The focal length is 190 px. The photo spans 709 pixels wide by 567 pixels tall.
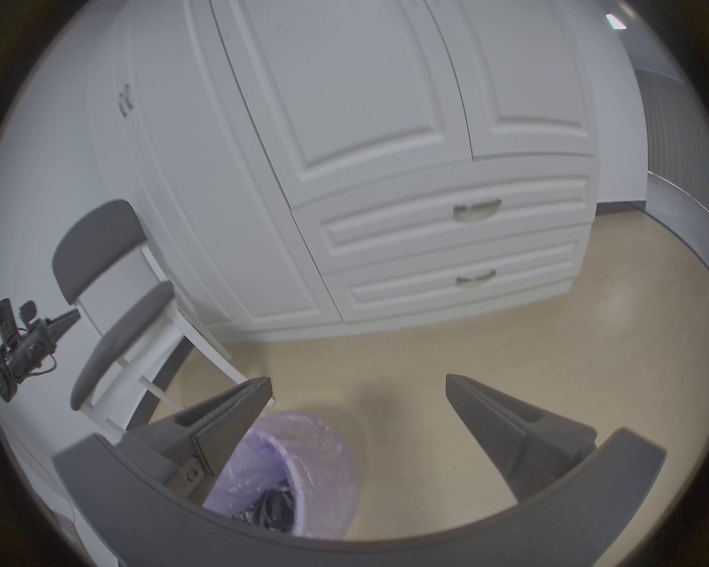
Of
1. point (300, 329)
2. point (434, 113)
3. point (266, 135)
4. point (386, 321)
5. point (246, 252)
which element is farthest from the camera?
point (300, 329)

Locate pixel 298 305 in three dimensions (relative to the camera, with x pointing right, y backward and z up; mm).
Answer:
(-173, -583, -67)

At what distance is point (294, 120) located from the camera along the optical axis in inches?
11.36

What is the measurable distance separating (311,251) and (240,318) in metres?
0.45

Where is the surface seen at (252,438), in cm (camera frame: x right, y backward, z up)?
(-15.3, -21.7, -23.2)

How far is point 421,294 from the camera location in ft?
1.65

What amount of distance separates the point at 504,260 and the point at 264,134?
62.6cm

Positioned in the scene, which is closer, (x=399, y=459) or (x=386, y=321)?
(x=399, y=459)

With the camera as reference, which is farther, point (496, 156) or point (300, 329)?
point (300, 329)

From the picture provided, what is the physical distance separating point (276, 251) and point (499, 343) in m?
0.66

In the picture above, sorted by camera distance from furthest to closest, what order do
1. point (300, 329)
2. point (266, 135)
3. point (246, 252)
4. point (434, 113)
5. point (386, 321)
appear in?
point (300, 329), point (386, 321), point (246, 252), point (266, 135), point (434, 113)

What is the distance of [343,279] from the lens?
50.3 centimetres

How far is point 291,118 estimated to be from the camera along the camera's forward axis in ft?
0.94

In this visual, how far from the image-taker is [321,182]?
36.1cm

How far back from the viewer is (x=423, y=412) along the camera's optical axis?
383 millimetres

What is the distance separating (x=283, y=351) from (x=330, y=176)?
62.5cm

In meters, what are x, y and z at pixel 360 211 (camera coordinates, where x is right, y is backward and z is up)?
(0.014, -0.391, 0.153)

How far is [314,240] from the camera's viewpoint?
44.3cm

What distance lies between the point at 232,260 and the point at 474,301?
0.73 metres

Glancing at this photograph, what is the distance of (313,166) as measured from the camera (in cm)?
34.4

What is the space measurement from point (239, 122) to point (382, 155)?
30.9 cm

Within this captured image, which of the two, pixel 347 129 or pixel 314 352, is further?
pixel 314 352

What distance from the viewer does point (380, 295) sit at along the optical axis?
1.713ft
